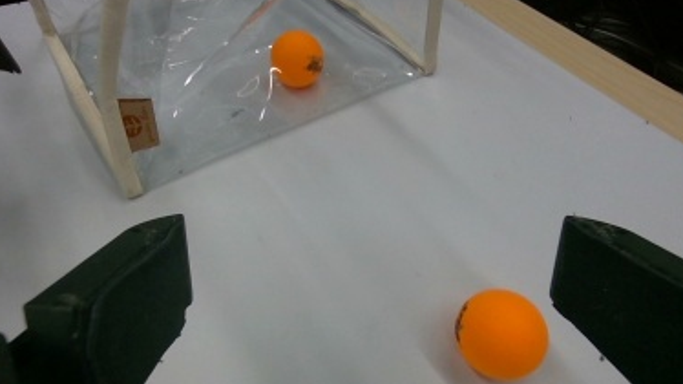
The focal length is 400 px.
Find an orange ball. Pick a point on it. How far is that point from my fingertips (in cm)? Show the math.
Where the fingertips would meet: at (368, 229), depth ≈ 11.2 cm
Orange ball: at (501, 320), depth ≈ 16.9 cm
Ahead = object depth - fingertip depth = 16.9 - 11.2 = 5.7 cm
Right of the fingertips ≈ 6.1 cm
Down from the fingertips ≈ 4.3 cm
Straight-line distance = √(ahead² + right² + down²) = √(5.7² + 6.1² + 4.3²) = 9.4 cm
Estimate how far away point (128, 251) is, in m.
0.069
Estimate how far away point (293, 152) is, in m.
0.269
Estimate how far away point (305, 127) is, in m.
0.284
